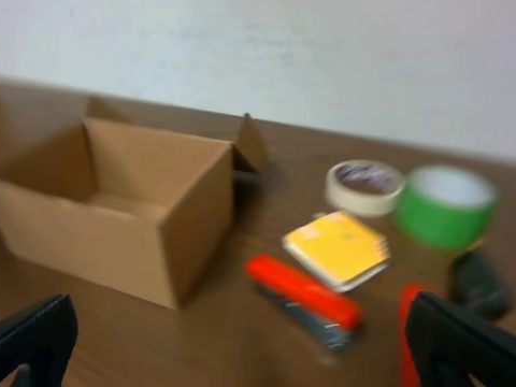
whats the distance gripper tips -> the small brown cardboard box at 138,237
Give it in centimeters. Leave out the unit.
18.3

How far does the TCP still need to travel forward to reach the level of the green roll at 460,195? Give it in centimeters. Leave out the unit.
28.1

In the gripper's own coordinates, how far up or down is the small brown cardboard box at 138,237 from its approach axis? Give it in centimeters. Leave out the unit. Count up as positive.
-6.8

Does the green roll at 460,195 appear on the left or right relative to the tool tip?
right

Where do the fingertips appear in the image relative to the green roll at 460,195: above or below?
below

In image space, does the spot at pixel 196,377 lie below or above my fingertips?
below

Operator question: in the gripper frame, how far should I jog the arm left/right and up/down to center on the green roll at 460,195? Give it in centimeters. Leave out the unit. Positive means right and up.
(+24.6, -9.2)

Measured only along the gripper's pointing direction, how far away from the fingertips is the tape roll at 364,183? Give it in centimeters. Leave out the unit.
36.1

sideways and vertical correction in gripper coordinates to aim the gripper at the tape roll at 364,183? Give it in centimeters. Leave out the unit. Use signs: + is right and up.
(+16.7, -11.2)

